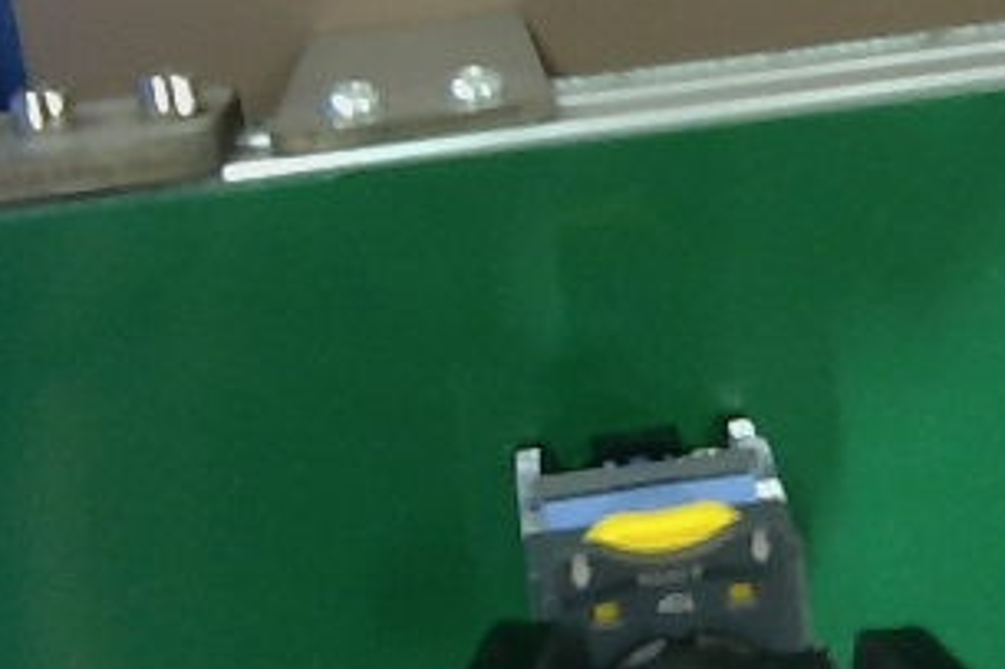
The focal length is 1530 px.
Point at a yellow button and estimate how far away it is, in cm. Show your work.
Location: (654, 532)
Opposite edges: (588, 542), (738, 519)
Size in pixels = sqrt((738 - 588)^2 + (542 - 519)^2) = 152 px
Actual size ≈ 1.6 cm
Distance = focal length * actual size / size in pixels = 1530 * 1.6 / 152 = 16.1 cm
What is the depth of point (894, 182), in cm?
18.3
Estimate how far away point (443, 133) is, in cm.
18.1
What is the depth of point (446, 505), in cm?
18.9
